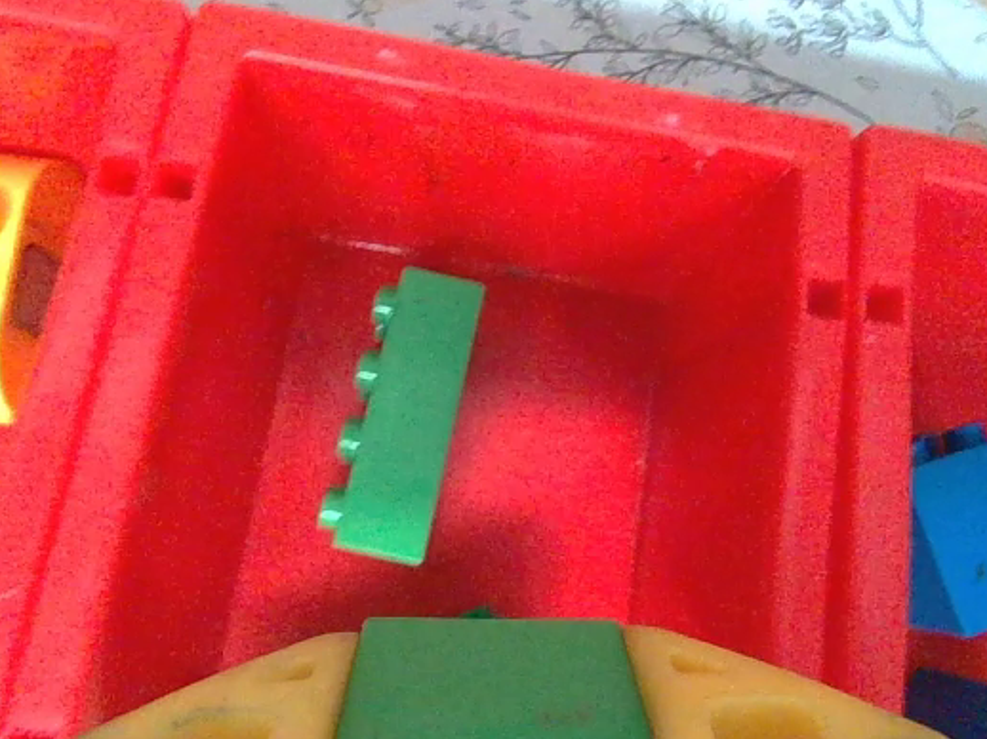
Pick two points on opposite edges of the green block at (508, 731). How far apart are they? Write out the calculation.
Actual span ≈ 3.0 cm
Edge pixels: (336, 731), (650, 731)
Span in the image = 650 − 336 = 314 px
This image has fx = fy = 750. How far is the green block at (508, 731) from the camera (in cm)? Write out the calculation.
Distance from the camera = focal length × actual span ÷ span in the image = 750 × 3.0 ÷ 314 = 7.2 cm
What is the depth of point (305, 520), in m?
0.185
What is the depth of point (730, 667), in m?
0.079
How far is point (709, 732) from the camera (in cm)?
6.6
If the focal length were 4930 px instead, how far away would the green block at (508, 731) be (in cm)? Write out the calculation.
Distance from the camera = focal length × actual span ÷ span in the image = 4930 × 3.0 ÷ 314 = 47.1 cm
